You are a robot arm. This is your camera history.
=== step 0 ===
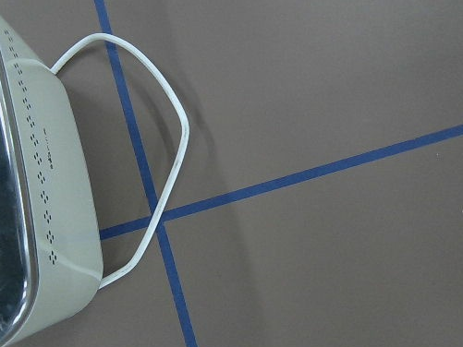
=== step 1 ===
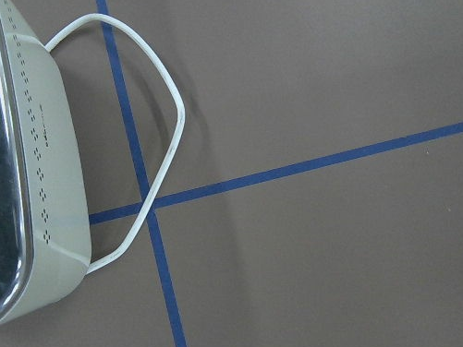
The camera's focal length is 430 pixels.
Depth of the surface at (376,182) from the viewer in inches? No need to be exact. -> 17 inches or so.
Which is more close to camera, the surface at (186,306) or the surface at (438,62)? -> Going with the surface at (186,306).
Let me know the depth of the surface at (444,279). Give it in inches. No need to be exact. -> Roughly 17 inches.
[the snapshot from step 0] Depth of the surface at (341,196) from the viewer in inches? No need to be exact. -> Around 17 inches.
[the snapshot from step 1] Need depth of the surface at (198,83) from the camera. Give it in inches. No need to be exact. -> Around 17 inches.
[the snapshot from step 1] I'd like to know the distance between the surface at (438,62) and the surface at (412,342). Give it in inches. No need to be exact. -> approx 11 inches
